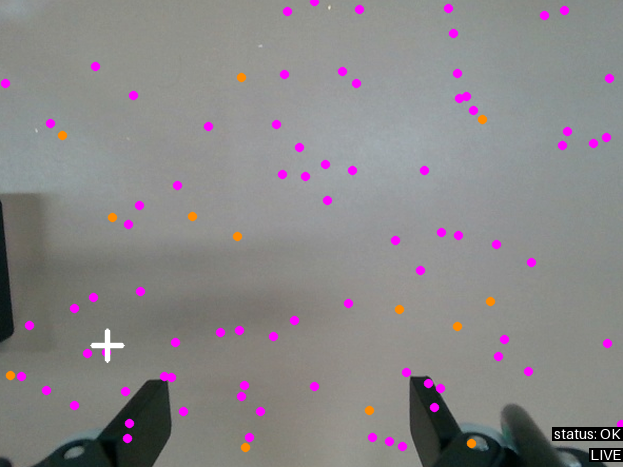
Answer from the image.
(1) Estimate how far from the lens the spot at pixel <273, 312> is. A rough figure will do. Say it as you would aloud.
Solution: sixty-four centimetres
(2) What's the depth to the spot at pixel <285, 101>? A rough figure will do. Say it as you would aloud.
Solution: sixty-one centimetres
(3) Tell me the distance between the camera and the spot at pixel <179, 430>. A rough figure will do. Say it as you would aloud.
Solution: sixty-six centimetres
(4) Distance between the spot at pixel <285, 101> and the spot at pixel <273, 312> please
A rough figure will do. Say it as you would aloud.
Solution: thirty-two centimetres
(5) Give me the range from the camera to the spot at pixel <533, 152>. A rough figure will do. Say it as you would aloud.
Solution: sixty centimetres
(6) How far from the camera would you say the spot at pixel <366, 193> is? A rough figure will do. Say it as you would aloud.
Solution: sixty-two centimetres
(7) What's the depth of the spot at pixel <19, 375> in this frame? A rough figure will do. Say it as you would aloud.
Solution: sixty-five centimetres
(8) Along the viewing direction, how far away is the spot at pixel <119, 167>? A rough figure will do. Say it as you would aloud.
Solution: sixty-two centimetres
